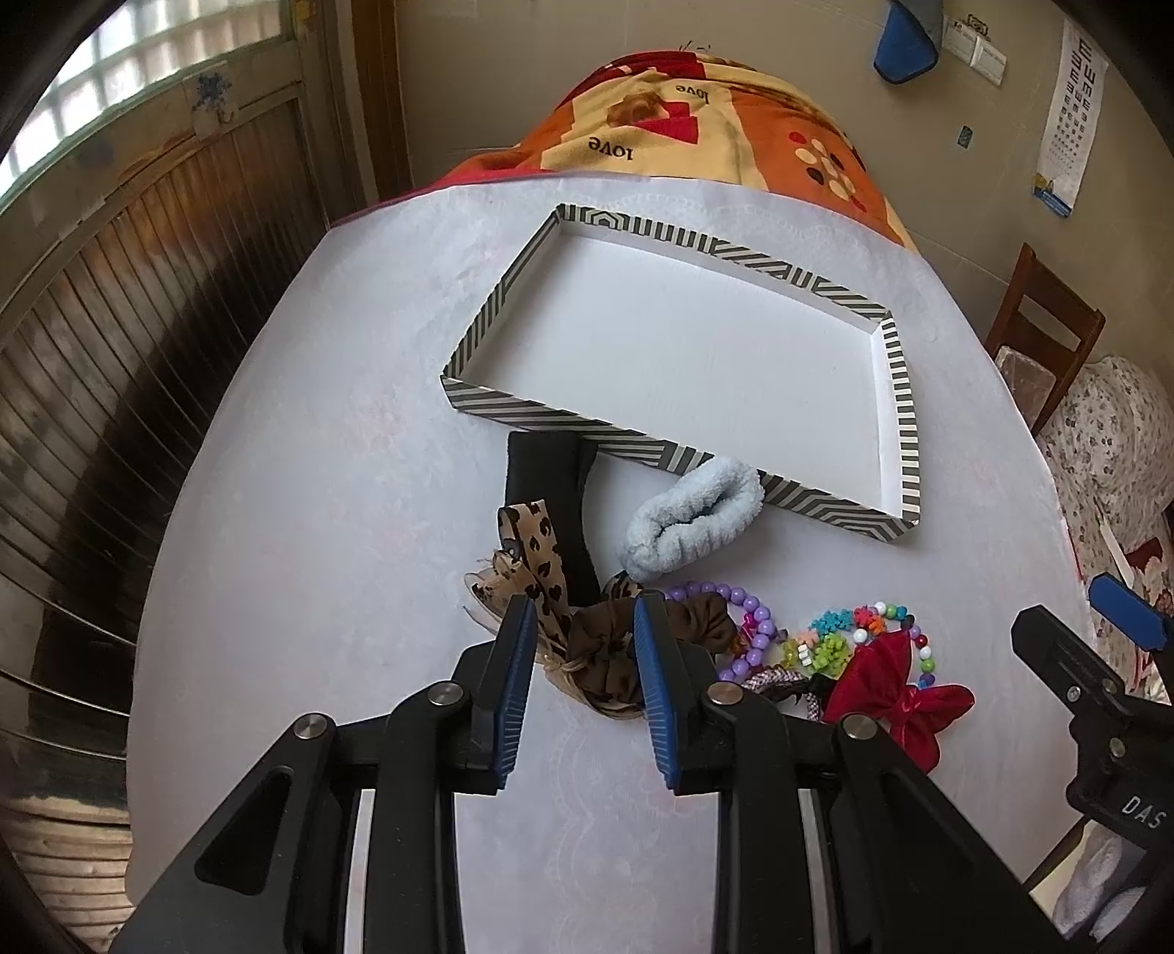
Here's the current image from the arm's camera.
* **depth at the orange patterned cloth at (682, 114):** 438 millimetres
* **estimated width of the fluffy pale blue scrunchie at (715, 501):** 37 millimetres
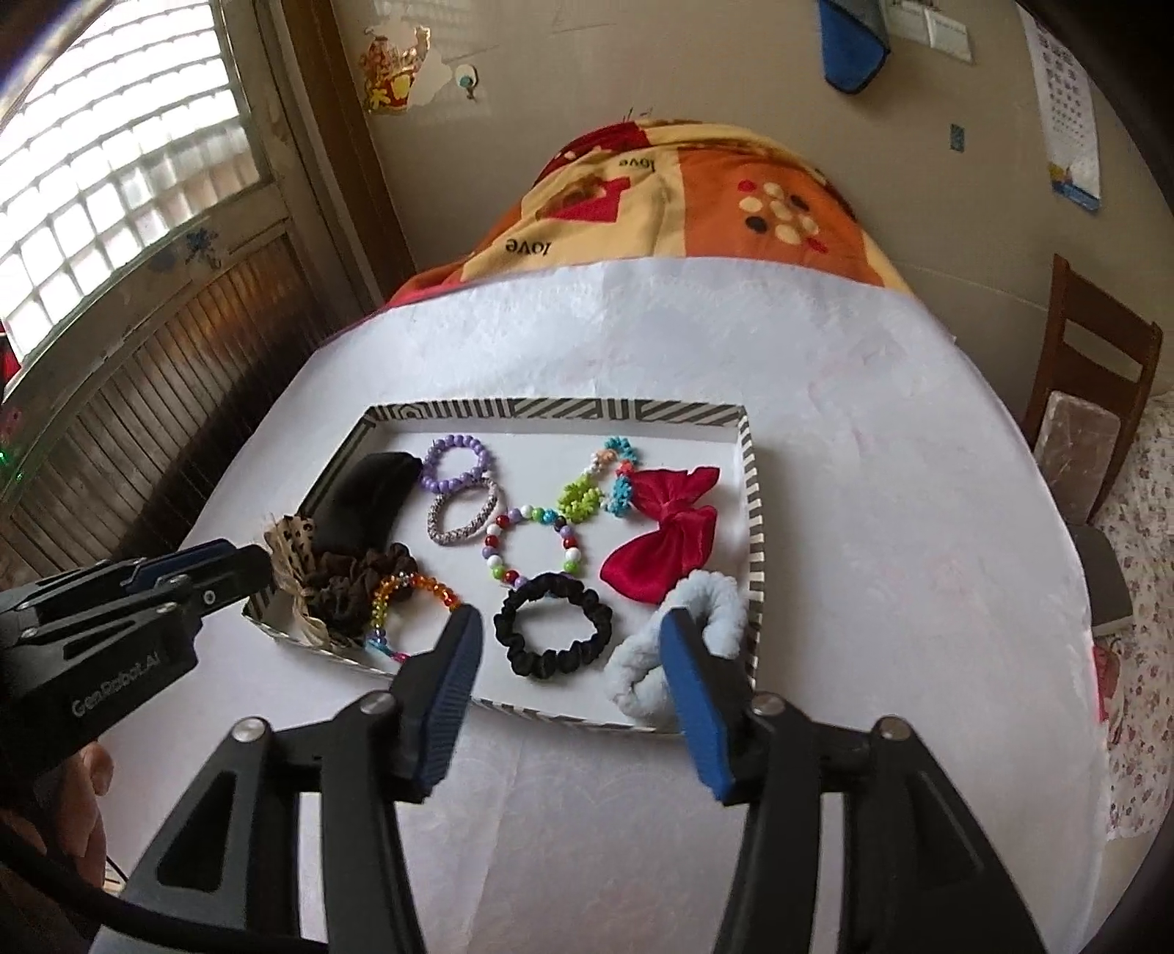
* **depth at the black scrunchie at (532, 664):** 227 millimetres
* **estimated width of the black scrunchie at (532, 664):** 59 millimetres
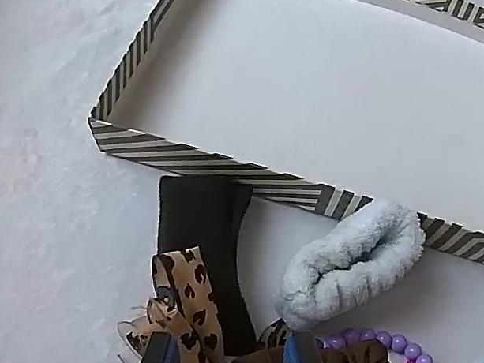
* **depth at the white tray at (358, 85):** 357 millimetres
